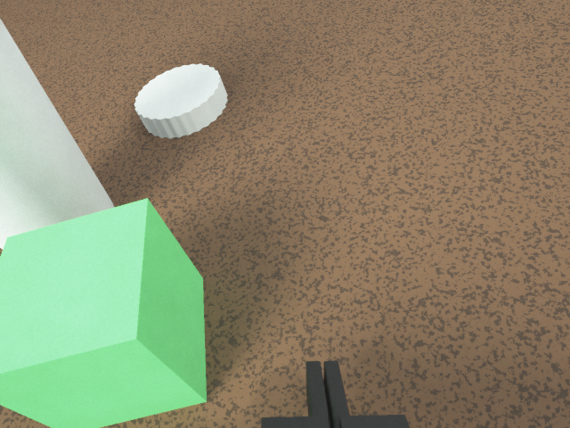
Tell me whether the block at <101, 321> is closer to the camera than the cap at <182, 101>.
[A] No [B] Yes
B
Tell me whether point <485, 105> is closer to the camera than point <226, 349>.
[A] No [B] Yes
A
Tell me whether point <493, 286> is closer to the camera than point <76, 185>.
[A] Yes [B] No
A
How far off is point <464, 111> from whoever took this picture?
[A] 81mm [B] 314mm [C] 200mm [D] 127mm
C
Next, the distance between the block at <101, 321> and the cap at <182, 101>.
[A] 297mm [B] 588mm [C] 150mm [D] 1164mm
C
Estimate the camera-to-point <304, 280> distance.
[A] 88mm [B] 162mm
B
